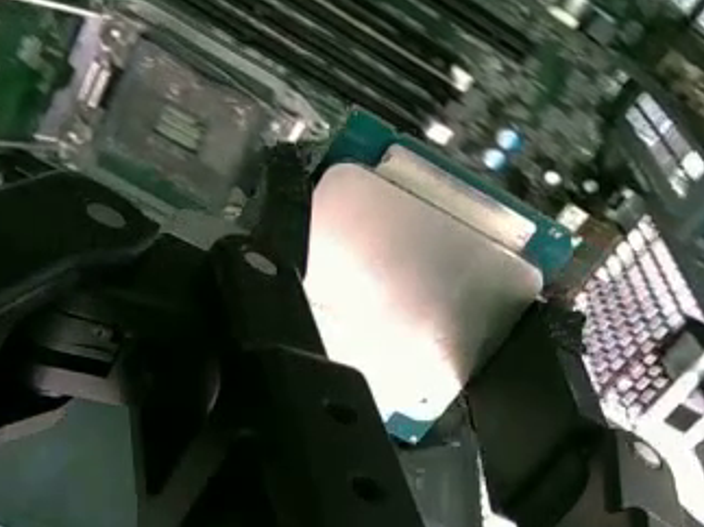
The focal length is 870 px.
From the viewpoint of this photo, the spot at <7, 153> is 14.3 inches away.
Looking through the camera, the spot at <120, 240> is about 4.1 inches away.
The camera is separated from the spot at <576, 425> by 4.9 inches.
